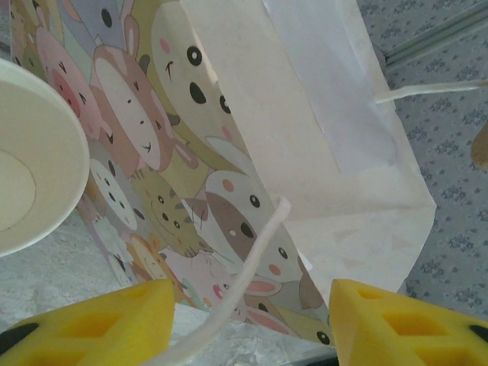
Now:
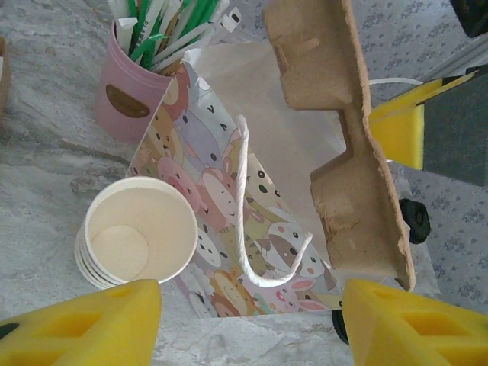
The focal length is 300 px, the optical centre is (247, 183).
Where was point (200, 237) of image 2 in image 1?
[105, 180]
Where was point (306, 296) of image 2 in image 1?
[261, 306]
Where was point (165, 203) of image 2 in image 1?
[41, 115]
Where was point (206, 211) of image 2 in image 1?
[110, 138]
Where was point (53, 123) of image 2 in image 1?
out of view
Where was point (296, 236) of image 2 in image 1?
[257, 204]
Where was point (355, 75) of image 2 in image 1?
moved
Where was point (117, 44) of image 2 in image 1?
out of view
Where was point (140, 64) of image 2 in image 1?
out of view
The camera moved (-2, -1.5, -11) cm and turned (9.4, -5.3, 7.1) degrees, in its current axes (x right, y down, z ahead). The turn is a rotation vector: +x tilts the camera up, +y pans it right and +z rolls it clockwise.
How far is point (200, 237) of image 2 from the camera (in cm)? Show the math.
Match in image 1: (105, 180)
Lens distortion: small
With the camera's turn undone = (105, 180) rotated by (-9.4, 5.3, -7.1) degrees = (139, 244)
Shift in x = 139 - 200 = -61 px
Pixels from centre = 139 - 247 = -108 px
Depth = (focal length × move right - pixels from centre × move ahead) / shift = (300 × (-2) - (-108) × (-11)) / (-61) = (-600 - 1188) / (-61) = -1788 / (-61) = 29.3 cm
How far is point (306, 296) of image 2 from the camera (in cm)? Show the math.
Match in image 1: (261, 306)
Lens distortion: small
With the camera's turn undone = (261, 306) rotated by (-9.4, 5.3, -7.1) degrees = (311, 365)
Shift in y = 365 - 296 = 69 px
Pixels from centre = 365 - 183 = 182 px
Depth = (focal length × move down - pixels from centre × move ahead) / shift = (300 × (-1.5) - 182 × (-11)) / 69 = (-450 - (-2002)) / 69 = 1552 / 69 = 22.5 cm
